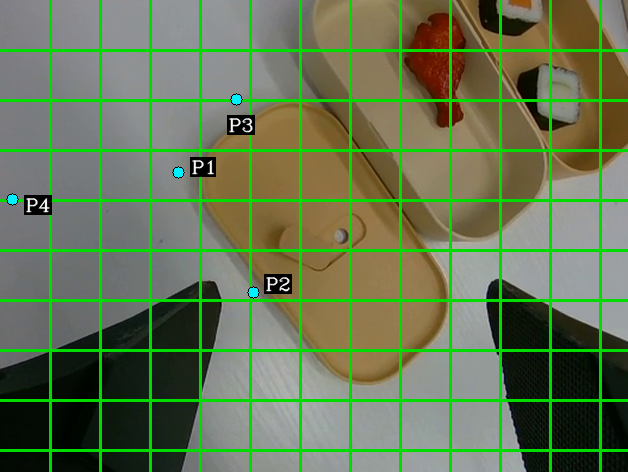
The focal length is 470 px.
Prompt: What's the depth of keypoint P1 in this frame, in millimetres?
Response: 283

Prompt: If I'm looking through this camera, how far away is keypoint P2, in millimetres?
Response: 291

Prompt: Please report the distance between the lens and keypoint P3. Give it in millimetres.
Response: 295

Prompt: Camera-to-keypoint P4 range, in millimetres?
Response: 261

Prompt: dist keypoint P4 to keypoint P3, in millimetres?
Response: 136

